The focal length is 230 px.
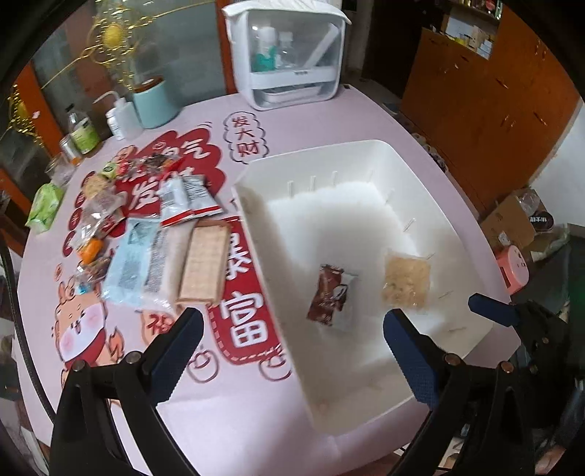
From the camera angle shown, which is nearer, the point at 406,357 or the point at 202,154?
the point at 406,357

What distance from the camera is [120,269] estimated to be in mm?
258

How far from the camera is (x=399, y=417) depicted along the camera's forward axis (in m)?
0.207

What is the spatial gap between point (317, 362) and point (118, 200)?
0.405 meters

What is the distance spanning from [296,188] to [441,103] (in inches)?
73.43

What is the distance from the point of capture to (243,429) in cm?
20.3

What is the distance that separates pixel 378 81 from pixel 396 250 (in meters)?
3.175

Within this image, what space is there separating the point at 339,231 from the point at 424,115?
195.2 cm

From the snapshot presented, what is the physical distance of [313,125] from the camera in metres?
0.461

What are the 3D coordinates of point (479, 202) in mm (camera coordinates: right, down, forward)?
(1457, -356, 1262)

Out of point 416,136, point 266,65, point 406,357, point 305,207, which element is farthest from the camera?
point 416,136

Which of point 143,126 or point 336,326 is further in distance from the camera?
point 143,126

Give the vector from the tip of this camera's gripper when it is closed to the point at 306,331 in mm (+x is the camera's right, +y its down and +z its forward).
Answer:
(19, 67, 132)

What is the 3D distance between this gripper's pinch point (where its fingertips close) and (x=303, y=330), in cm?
14.9

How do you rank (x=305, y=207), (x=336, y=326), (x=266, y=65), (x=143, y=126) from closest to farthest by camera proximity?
(x=336, y=326)
(x=305, y=207)
(x=266, y=65)
(x=143, y=126)

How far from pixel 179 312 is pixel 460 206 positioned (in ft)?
1.776

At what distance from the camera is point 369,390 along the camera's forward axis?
0.726ft

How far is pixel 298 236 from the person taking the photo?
1.056 ft

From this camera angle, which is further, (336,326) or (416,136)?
(416,136)

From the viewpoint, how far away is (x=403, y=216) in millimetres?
323

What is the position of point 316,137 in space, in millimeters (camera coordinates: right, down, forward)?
(53, -236, 438)

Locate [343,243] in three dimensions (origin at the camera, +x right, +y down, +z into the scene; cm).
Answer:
(7.6, -0.7, 31.8)

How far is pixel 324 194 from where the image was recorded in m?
0.357

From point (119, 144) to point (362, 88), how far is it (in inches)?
106.99

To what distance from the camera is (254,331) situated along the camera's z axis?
10.35 inches

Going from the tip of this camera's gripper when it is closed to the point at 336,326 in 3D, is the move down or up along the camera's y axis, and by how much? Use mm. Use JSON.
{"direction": "down", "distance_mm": 57}

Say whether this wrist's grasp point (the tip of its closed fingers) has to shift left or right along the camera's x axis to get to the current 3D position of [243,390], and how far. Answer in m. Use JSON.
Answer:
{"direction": "left", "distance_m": 0.057}
